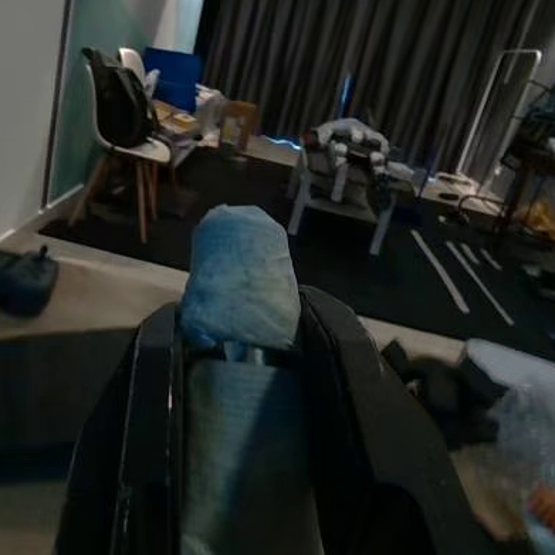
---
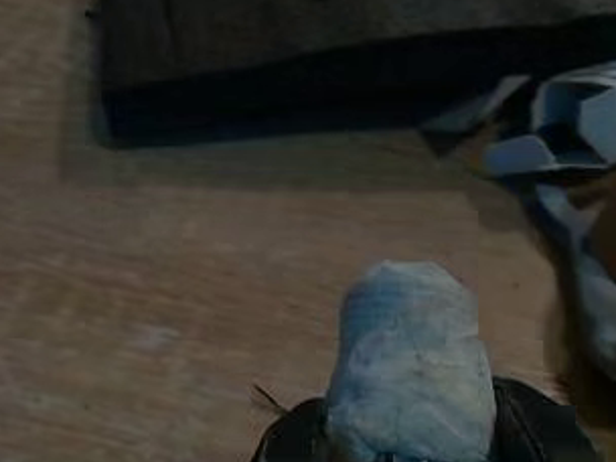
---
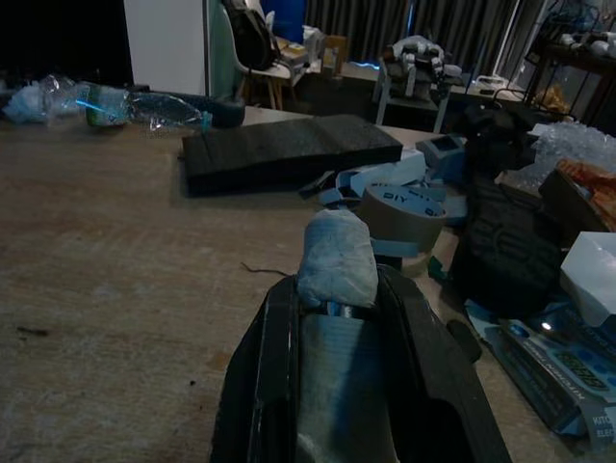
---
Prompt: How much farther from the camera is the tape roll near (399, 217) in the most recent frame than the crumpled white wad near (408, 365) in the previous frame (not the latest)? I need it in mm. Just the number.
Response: 206

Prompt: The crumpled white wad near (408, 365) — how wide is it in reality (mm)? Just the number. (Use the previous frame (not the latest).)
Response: 19

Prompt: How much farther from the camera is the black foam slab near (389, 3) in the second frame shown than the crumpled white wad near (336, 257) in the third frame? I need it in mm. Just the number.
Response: 195

